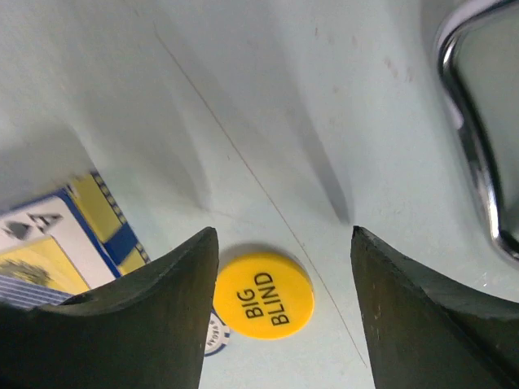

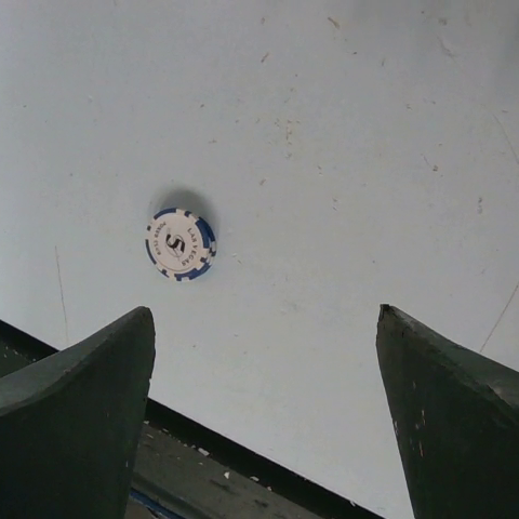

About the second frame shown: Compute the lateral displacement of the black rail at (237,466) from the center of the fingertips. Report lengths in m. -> Left by 0.018 m.
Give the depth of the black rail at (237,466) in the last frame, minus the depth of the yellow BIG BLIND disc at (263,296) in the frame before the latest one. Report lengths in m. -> 0.125 m.
